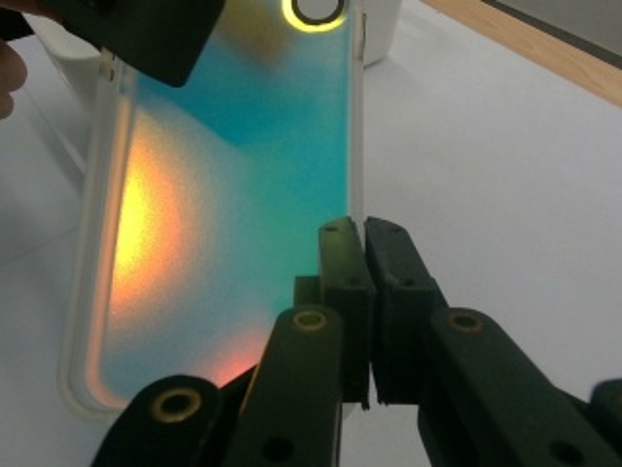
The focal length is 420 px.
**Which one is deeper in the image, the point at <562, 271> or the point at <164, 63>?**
The point at <562, 271>.

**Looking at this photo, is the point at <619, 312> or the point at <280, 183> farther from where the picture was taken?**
The point at <619, 312>.

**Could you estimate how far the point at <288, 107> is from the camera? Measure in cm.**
16.7 centimetres.

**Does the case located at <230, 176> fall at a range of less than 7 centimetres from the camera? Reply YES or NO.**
NO.

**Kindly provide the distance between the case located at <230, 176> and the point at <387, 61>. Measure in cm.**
29.2 centimetres.

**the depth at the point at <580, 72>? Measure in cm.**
42.5 centimetres.

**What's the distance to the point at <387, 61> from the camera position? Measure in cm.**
39.4 centimetres.

